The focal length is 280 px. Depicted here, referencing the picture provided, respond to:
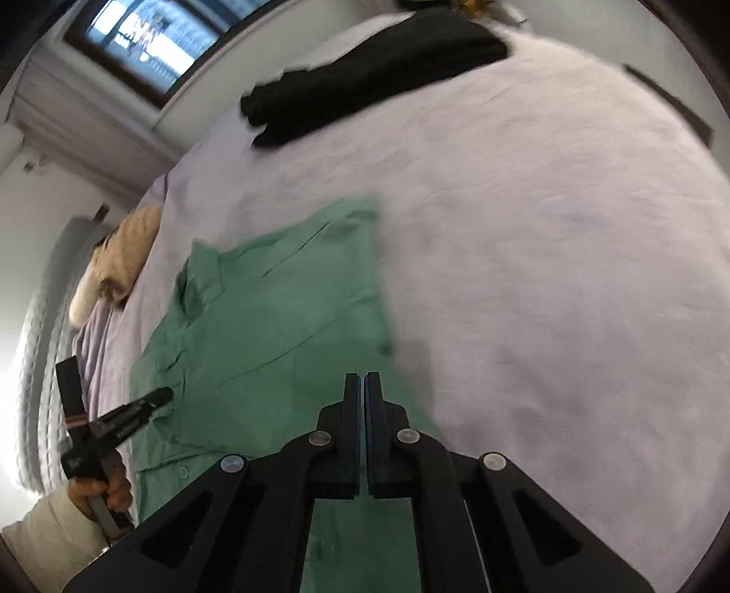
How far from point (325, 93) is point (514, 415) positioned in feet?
1.317

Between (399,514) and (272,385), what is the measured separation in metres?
0.136

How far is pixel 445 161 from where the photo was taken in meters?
0.193

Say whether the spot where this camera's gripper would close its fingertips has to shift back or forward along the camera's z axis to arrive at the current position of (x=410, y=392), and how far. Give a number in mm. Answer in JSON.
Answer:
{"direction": "forward", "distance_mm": 24}

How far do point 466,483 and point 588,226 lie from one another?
150mm

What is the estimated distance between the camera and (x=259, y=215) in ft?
1.035

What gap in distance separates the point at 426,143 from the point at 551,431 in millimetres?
236

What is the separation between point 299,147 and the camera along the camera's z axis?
0.338 meters

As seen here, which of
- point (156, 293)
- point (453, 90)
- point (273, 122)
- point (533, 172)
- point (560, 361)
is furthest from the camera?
point (156, 293)

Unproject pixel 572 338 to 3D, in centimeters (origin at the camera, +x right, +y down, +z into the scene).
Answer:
(10.6, 1.3, 11.0)

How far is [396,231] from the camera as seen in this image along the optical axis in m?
0.200

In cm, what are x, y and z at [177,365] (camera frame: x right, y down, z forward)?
(-23.9, 7.1, 31.2)

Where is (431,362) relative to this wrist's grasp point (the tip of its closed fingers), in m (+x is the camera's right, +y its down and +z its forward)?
(0.040, -0.008, 0.025)

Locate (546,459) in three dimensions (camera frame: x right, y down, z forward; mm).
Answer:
(89, 70, 98)

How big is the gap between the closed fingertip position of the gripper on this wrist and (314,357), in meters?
0.077

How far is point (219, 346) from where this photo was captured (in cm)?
26.8

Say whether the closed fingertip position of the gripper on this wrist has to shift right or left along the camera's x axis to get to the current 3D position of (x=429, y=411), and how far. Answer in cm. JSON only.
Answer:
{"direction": "right", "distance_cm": 3.7}

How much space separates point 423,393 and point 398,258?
93 mm

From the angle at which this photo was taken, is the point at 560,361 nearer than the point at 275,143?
Yes

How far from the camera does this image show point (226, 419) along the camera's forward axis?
22.8 cm

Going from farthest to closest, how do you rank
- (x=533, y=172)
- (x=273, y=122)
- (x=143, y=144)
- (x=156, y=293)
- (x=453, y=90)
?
(x=143, y=144) > (x=156, y=293) > (x=273, y=122) > (x=453, y=90) > (x=533, y=172)

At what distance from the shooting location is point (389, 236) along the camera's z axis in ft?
0.662

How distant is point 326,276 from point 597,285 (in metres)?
0.189

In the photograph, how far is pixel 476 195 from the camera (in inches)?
6.67

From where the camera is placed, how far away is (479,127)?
0.184m

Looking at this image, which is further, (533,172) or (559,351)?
(533,172)
